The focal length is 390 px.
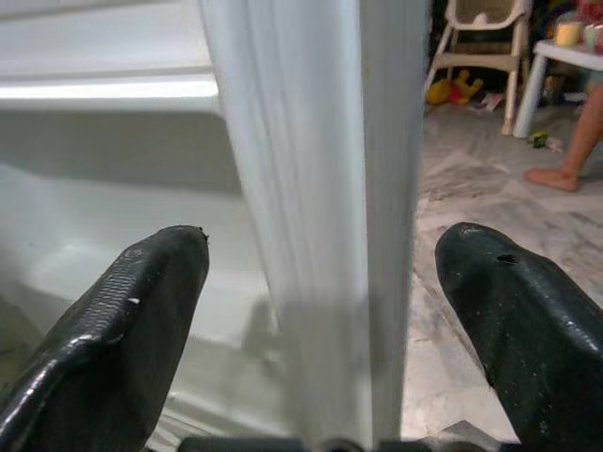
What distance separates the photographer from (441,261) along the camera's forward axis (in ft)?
0.349

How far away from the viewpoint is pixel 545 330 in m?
0.063

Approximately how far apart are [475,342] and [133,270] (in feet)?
0.247

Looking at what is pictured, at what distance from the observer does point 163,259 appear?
0.075 metres

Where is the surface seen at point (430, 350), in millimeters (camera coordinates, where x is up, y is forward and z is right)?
(-326, 985, 329)

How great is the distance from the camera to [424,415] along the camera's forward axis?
0.863 metres

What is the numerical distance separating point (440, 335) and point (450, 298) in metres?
1.013

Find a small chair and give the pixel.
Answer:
[477,42]

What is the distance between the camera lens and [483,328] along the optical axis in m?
0.083

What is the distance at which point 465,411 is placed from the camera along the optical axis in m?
0.862

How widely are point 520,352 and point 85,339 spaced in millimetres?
75

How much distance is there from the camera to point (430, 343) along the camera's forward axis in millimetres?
1001

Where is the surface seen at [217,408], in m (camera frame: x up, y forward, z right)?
(-0.195, 0.404, -0.091)

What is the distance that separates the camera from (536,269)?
0.236ft
